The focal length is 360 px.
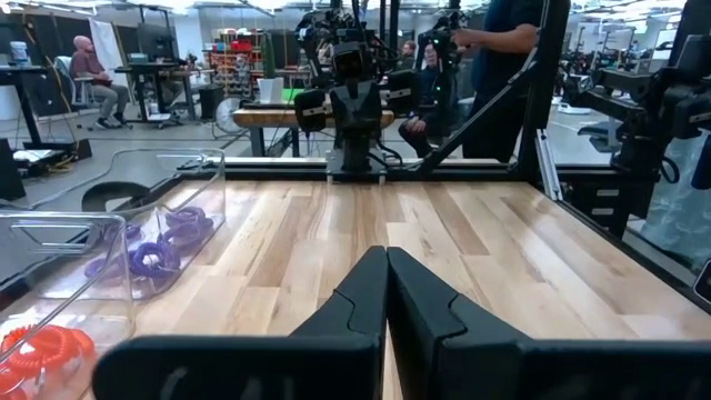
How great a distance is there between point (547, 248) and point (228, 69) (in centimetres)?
347.3

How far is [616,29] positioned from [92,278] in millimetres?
4238

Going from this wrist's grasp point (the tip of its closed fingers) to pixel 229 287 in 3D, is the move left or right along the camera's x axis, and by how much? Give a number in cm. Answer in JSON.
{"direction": "left", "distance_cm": 15.0}

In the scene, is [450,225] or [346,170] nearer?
[450,225]

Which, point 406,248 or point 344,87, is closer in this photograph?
point 406,248

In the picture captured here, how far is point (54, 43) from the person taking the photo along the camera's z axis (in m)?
3.444

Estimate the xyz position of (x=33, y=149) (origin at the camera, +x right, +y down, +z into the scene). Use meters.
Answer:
(-3.152, -0.530, 3.454)

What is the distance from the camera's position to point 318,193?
66.8cm

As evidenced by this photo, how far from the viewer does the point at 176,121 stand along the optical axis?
405.6cm

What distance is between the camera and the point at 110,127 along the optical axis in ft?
12.913

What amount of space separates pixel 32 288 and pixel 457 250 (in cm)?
48.2

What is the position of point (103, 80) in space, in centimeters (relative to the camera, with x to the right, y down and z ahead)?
(-271.3, -131.5, 379.0)

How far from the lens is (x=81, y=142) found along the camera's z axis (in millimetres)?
3673

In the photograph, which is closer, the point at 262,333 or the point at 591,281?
the point at 262,333

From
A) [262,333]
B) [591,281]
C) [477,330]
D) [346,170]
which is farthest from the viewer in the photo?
[346,170]

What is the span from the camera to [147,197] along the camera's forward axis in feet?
2.083

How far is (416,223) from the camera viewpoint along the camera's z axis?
54.7 centimetres

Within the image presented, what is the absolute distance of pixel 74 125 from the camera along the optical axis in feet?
12.077

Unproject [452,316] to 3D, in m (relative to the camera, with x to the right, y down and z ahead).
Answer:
(0.017, 0.020, 0.065)

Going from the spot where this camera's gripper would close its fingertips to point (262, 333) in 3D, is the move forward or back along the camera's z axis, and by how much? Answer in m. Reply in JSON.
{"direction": "forward", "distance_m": 0.212}

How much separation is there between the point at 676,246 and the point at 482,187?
2.599 meters

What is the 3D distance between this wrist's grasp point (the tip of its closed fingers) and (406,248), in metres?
0.370

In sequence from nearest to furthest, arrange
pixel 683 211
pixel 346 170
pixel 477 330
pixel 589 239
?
pixel 477 330, pixel 589 239, pixel 346 170, pixel 683 211

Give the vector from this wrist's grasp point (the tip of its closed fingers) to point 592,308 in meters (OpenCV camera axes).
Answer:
(0.225, 0.086, 0.249)

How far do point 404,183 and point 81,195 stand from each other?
62.6 cm

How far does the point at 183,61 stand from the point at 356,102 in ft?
13.746

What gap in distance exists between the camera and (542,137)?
733mm
